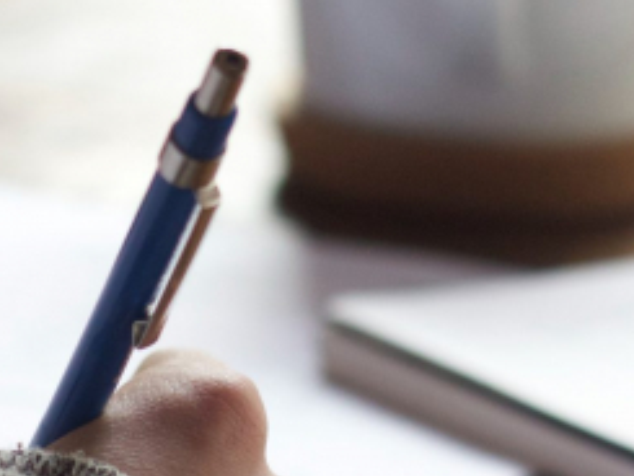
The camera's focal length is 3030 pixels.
(1) I'd like to know the width of the blue pen at pixel (x=151, y=252). (in meters)
Solution: 0.009 m.
(2) Which is closest to the camera between the cork coaster at pixel (x=482, y=184) and the pen clip at pixel (x=179, y=270)?
Solution: The pen clip.
